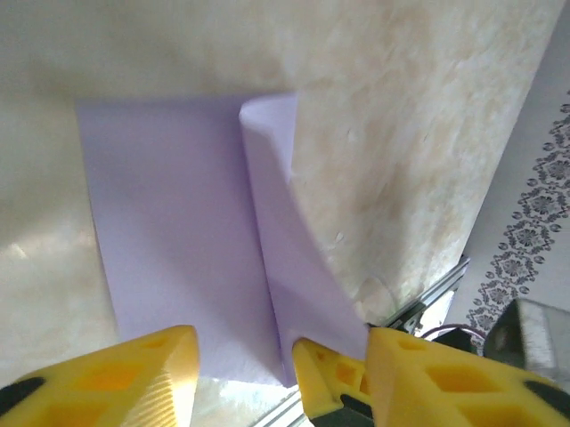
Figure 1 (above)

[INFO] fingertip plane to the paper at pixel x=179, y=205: 5.9 cm
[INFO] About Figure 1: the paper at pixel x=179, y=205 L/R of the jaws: left
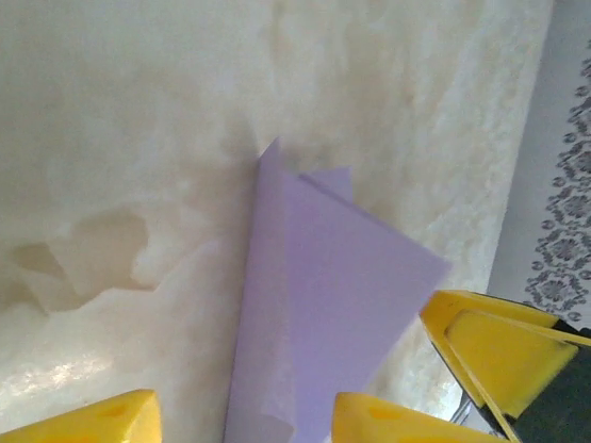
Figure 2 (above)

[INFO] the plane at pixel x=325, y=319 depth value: 15.8 cm
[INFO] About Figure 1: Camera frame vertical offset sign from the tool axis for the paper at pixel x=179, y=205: up
